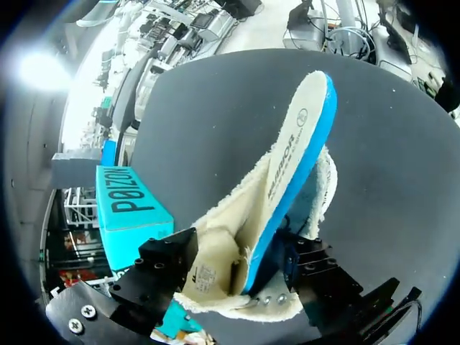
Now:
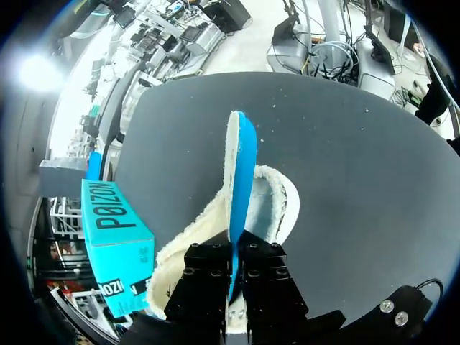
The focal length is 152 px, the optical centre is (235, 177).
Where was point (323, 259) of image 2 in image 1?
[354, 241]
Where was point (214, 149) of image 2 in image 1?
[241, 125]
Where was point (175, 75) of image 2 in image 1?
[188, 61]
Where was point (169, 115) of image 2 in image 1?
[190, 94]
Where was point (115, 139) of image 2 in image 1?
[130, 126]
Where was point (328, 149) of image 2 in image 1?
[360, 125]
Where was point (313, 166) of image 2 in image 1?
[346, 141]
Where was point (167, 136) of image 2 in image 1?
[188, 115]
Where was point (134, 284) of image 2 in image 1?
hidden
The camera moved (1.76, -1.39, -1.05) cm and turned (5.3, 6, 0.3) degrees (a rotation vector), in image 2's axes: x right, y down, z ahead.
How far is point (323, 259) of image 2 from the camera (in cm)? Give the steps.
In image 1: (354, 241)
Lens distortion: too large to triangulate
Depth by eye ≈ 13.3 cm
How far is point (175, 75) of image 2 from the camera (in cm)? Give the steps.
In image 1: (188, 61)
Lens distortion: too large to triangulate
Depth by eye ≈ 158.2 cm
